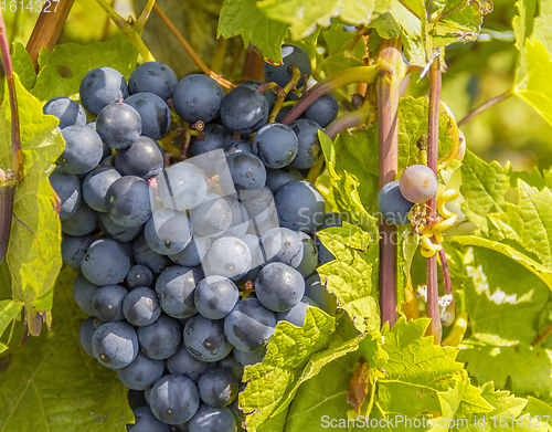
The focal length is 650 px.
What's the straight distance from the grape stem seen at (432, 203) over to the grapevine leaf seen at (352, 272)? Tell me briefly.
Looks like 2.9 centimeters.

Let me check the distance from the individual round grape seen at (178, 291) to the surface at (157, 209). Tell me briefly.
It's about 2.3 centimeters.

Which of these two is further from the camera: the individual round grape seen at (178, 291), the surface at (506, 312)? Tell me briefly.
The surface at (506, 312).

